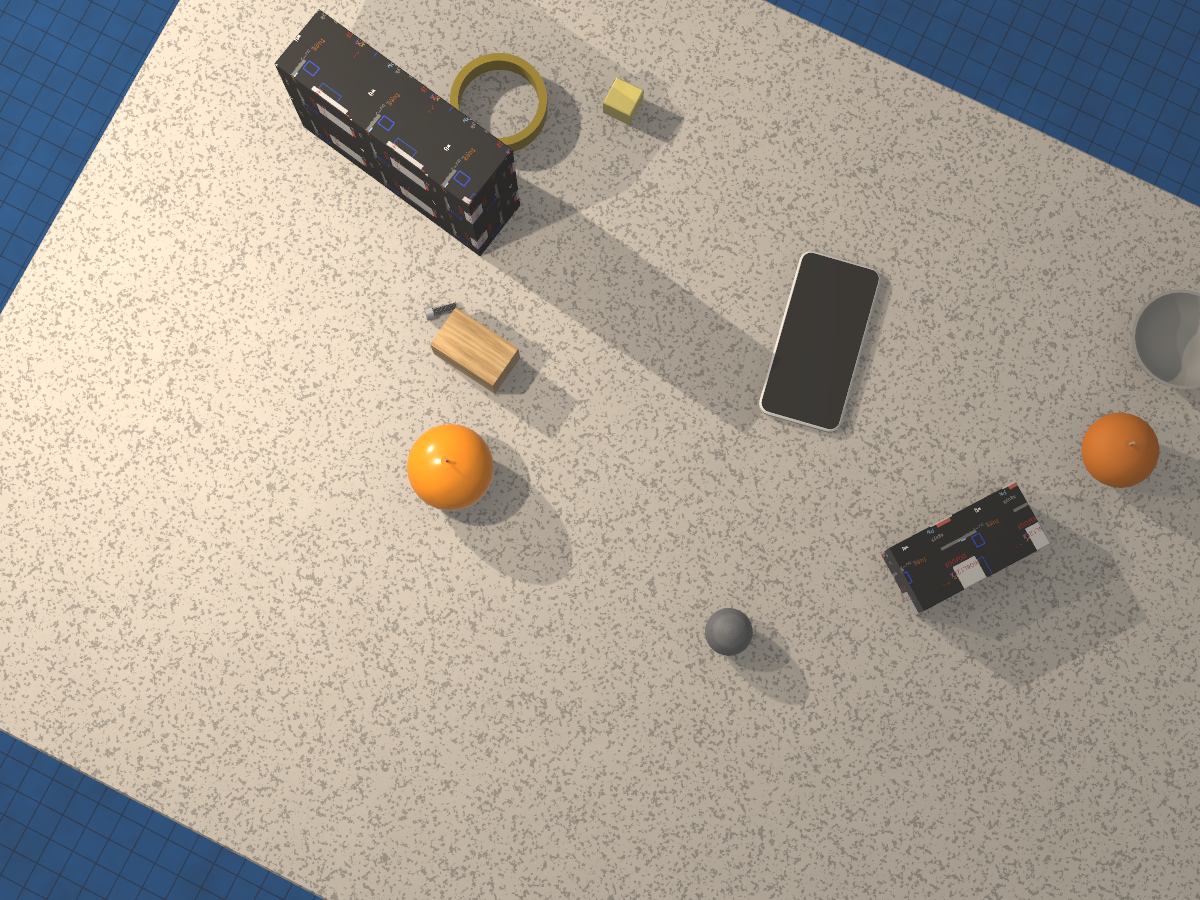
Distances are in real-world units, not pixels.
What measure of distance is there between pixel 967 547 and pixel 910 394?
0.529ft

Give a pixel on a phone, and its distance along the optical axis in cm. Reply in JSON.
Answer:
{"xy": [819, 341], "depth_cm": 170.3}

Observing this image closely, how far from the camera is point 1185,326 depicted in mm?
1711

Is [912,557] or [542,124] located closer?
[912,557]

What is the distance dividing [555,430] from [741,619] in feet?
0.806

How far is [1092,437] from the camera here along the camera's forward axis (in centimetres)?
165.0

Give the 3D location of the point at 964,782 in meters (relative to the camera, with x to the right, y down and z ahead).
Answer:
(0.326, 0.298, 1.646)

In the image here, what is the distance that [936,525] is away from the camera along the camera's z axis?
5.355 ft

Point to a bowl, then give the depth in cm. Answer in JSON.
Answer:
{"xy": [1170, 338], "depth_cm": 170.9}

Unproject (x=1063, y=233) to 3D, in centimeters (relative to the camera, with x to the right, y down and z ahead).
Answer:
(43.6, -20.4, 172.9)

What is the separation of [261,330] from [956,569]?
0.672 m

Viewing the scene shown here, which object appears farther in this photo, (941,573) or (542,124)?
(542,124)

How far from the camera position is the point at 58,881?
248.7 cm

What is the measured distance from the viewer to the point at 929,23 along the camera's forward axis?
2.689 m

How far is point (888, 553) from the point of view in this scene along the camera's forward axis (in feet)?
5.395

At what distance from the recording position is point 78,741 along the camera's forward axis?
1.650 meters

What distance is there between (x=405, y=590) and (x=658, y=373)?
307mm

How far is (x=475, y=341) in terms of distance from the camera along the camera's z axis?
65.67 inches
